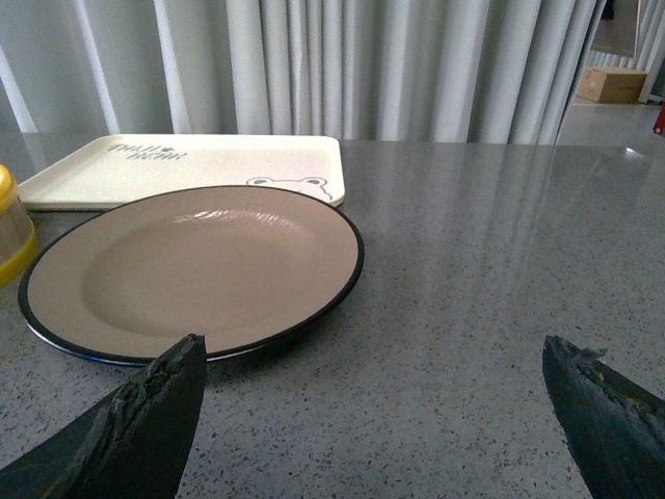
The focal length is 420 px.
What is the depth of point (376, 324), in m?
0.30
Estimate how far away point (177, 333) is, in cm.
26.1
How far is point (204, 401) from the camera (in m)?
0.24
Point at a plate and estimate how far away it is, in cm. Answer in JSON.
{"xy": [198, 274], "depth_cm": 32.2}
